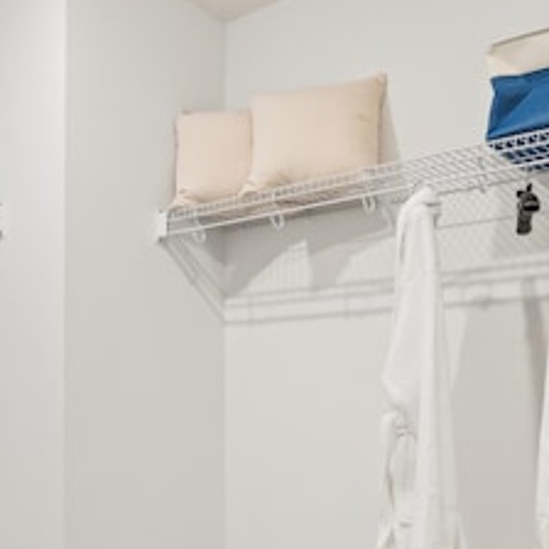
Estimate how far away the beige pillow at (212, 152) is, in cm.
240.0
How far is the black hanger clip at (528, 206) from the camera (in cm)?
181.7
